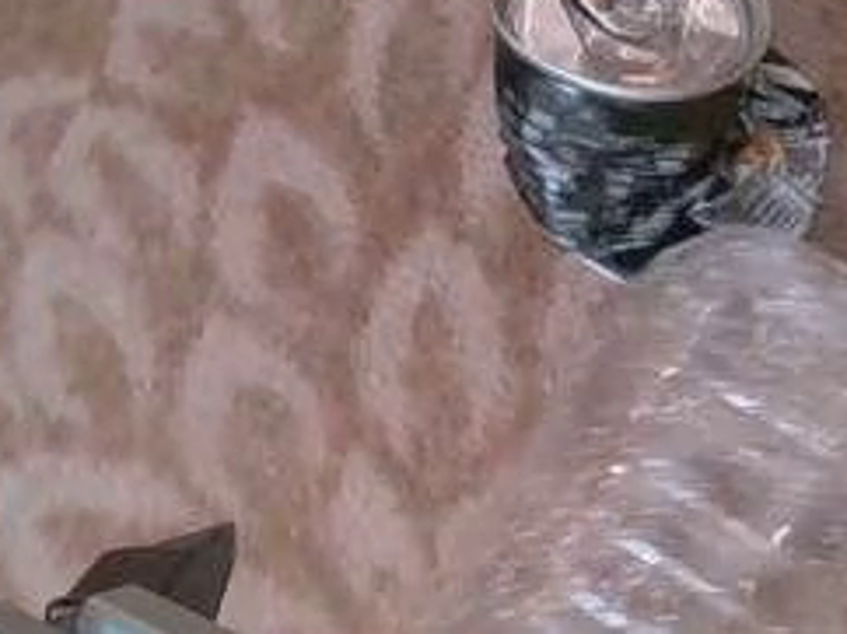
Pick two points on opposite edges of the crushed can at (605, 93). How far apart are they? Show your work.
Physical span ≈ 5.5 cm
Opposite edges: (497, 122), (771, 49)
Span in the image = √((771 - 497)² + (122 - 49)²) = 284 px
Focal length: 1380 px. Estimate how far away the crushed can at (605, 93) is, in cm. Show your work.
Distance = focal length · physical span / span in the image = 1380 · 5.5 / 284 = 26.7 cm
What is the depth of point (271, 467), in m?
0.310
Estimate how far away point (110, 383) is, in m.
0.335
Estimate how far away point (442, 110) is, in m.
0.325
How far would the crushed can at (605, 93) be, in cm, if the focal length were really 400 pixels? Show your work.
Distance = focal length · physical span / span in the image = 400 · 5.5 / 284 = 7.7 cm
